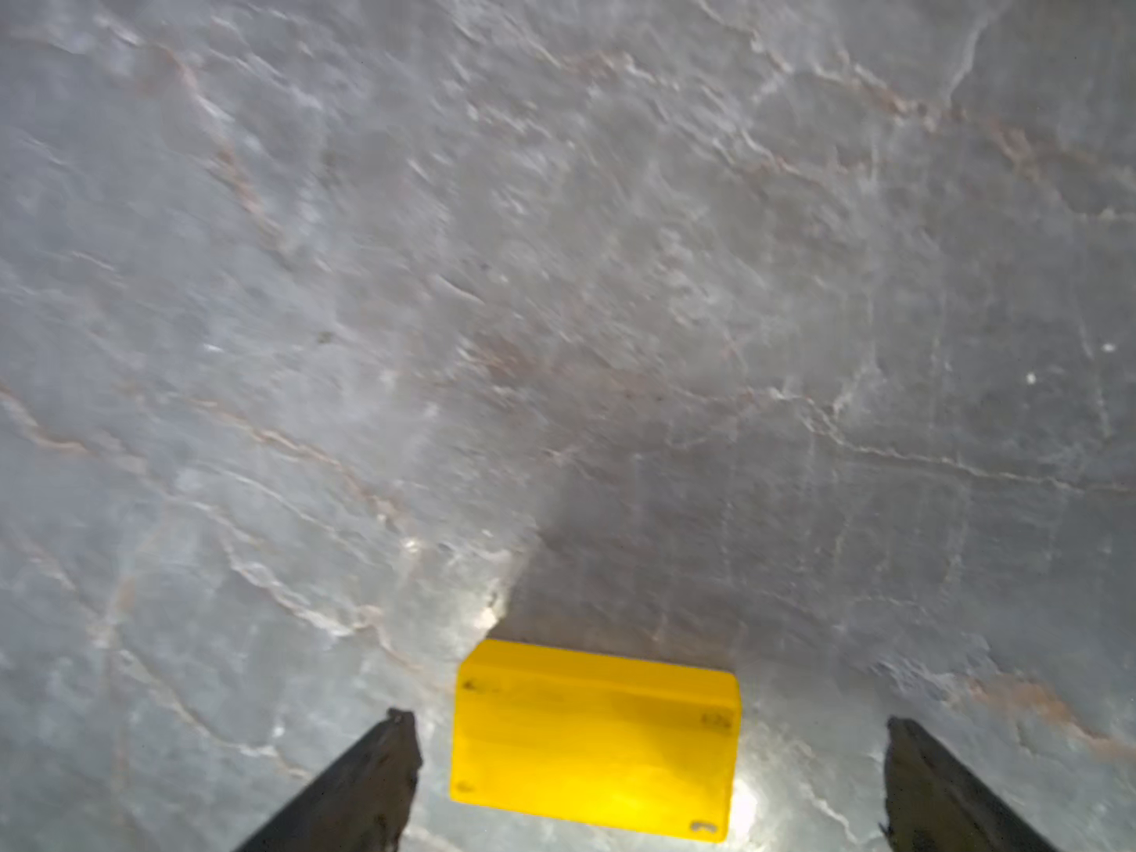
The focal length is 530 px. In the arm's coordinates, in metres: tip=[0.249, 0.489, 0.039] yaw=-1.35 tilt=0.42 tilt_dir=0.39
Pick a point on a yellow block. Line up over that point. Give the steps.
Yellow block: at (593, 736)
Spot straight below the gripper: (642, 736)
Error right in the image: about -0.009 m
Error up in the image: about 0.000 m
Image right, in the arm's axes = (cos(yaw), sin(yaw)) = (cos(-1.35), sin(-1.35)) = (0.219, -0.976)
Image up, in the arm's axes = (-sin(yaw), cos(yaw)) = (0.976, 0.219)
Move = error right * image right + error up * image up = -0.009 * (0.219, -0.976) + 0.000 * (0.976, 0.219) = (-0.002, 0.009) m
New position = tip + move = (0.249, 0.489) + (-0.002, 0.009) = (0.247, 0.498) m
Length of the move = sqrt((-0.002)^2 + 0.009^2) = 0.009 m
Lined up before the move (within 0.02 m)? 0.009 < 0.02, so yes
